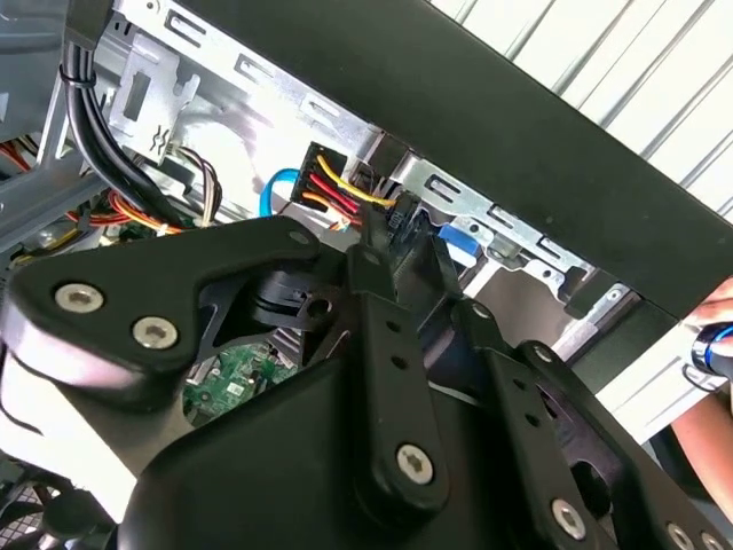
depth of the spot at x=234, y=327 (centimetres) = 10.2
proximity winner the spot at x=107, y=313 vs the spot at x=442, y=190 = spot at x=107, y=313
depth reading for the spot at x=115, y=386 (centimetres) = 6.4
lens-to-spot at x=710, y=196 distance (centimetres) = 32.1
